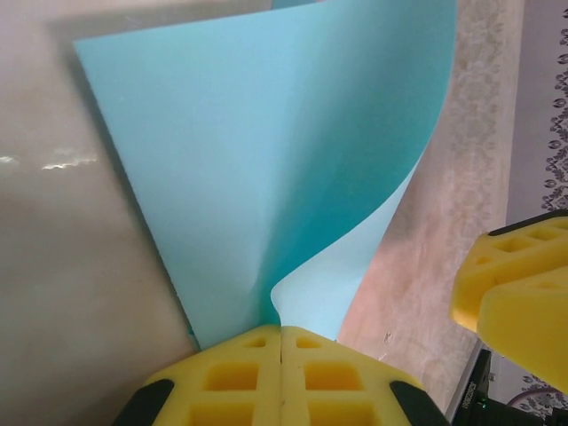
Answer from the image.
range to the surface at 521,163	54.5 cm.
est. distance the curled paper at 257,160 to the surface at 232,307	3.6 cm.
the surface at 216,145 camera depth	7.6 cm.
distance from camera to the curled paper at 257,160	8.5 cm.
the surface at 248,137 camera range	8.2 cm.
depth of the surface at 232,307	8.5 cm.
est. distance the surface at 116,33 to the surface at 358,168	7.2 cm.
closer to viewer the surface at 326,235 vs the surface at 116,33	The surface at 116,33.
